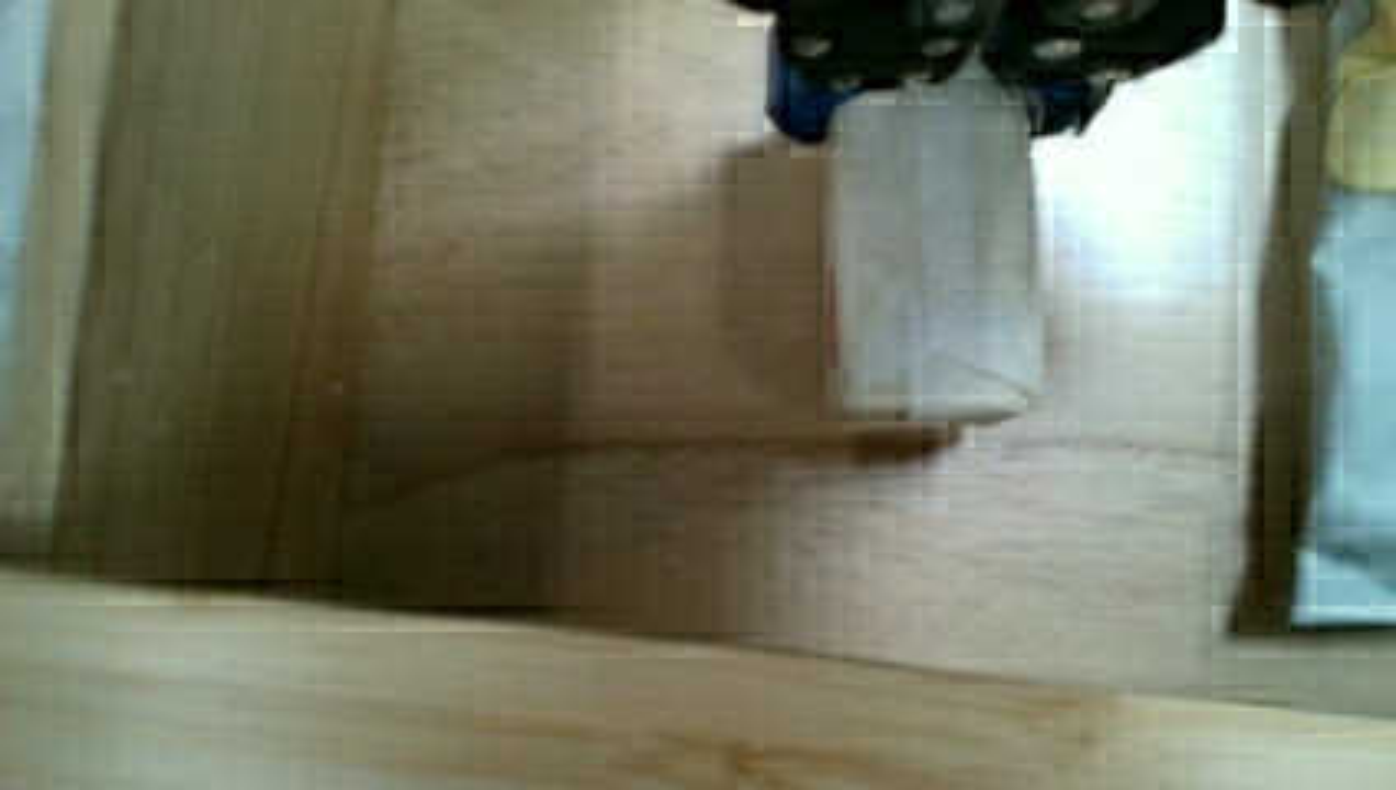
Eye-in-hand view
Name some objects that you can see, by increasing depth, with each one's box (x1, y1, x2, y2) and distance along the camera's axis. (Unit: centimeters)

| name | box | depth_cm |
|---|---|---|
| wooden board | [0, 573, 1396, 790] | 10.0 |
| wooden board | [49, 0, 395, 583] | 14.6 |
| light blue packet | [1291, 0, 1396, 629] | 17.4 |

